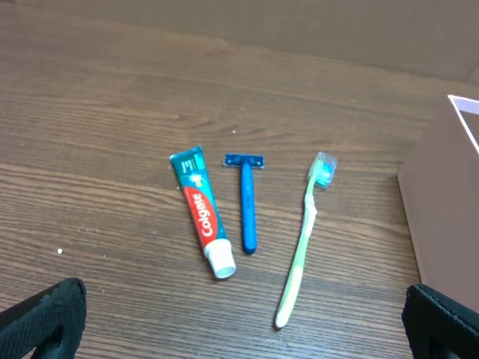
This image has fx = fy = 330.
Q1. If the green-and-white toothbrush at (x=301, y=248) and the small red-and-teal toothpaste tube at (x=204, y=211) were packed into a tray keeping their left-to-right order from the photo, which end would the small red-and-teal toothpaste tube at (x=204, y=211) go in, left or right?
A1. Left

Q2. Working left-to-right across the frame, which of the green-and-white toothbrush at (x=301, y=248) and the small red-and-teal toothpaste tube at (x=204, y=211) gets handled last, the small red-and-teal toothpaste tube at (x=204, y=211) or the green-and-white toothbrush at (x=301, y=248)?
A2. The green-and-white toothbrush

